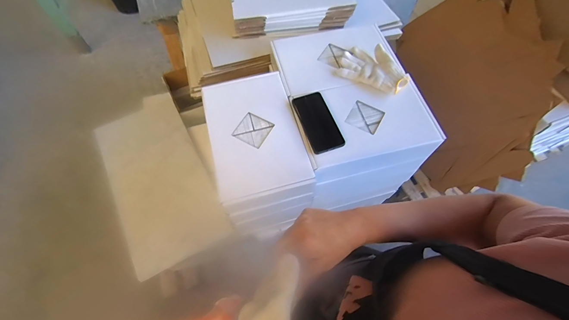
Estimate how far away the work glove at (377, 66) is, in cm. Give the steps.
Endpoints: (340, 58), (409, 81)
Actual size ≈ 20.6 cm
Size in the image = √((409 − 340)² + (81 − 58)²) = 73 px
Focal length ≈ 280 px
Depth = focal length × actual size / size in the image = 280 × 20.6 / 73 = 79.0 cm
